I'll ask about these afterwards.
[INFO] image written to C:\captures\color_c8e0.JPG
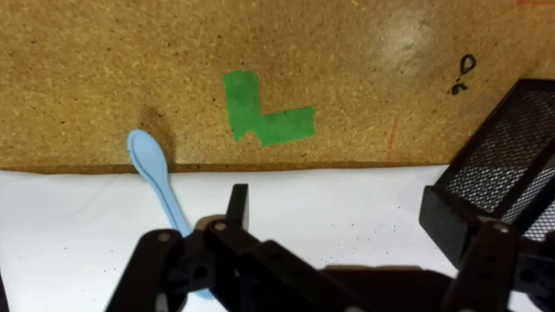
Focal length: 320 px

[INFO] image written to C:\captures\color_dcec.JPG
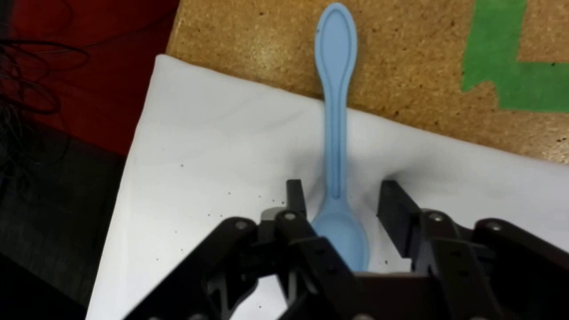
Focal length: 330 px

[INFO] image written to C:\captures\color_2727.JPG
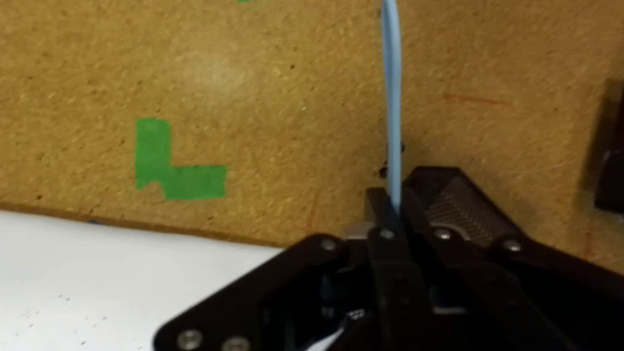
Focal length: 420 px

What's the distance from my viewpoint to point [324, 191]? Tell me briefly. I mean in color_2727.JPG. The depth is 0.291 meters.
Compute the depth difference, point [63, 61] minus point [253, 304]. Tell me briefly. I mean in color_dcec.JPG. The gap is 0.685 meters.
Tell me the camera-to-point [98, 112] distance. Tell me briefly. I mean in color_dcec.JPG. Somewhere near 0.879 meters.
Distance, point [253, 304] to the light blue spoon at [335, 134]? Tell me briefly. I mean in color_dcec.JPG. That's roughly 0.107 meters.
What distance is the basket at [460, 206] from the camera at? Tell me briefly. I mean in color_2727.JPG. Roughly 0.260 meters from the viewpoint.
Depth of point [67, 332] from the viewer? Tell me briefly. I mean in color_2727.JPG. The camera is 0.274 meters from point [67, 332].
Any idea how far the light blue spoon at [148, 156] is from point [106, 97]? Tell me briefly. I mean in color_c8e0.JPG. ~0.044 meters
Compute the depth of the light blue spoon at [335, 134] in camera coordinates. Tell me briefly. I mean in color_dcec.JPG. Roughly 0.162 meters.
